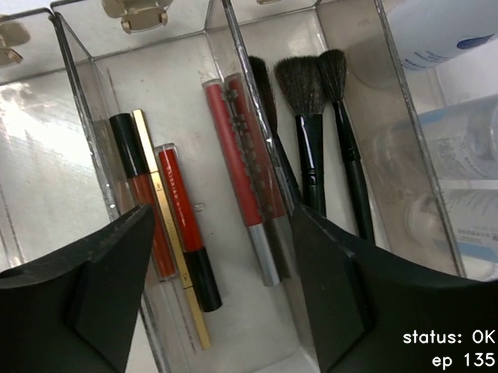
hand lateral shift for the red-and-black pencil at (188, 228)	2 centimeters to the left
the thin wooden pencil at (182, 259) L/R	left
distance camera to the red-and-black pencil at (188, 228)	20 centimeters
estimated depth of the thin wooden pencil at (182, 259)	21 centimeters
